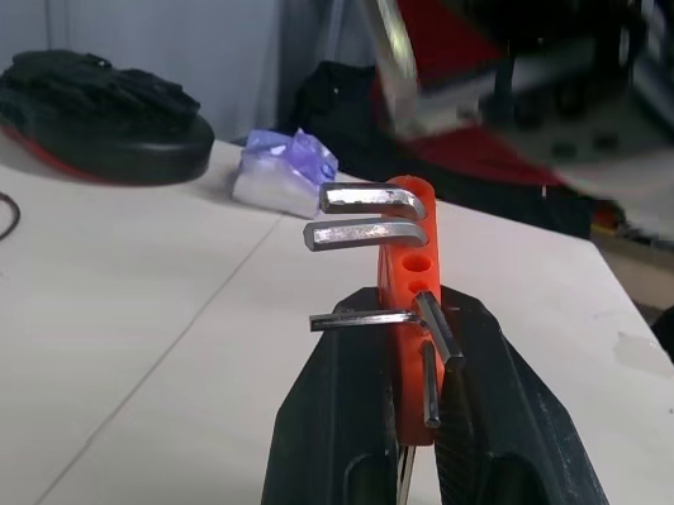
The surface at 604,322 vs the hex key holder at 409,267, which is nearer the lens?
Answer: hex key holder at 409,267
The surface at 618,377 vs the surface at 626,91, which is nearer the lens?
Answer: surface at 626,91
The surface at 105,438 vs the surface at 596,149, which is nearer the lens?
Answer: surface at 596,149
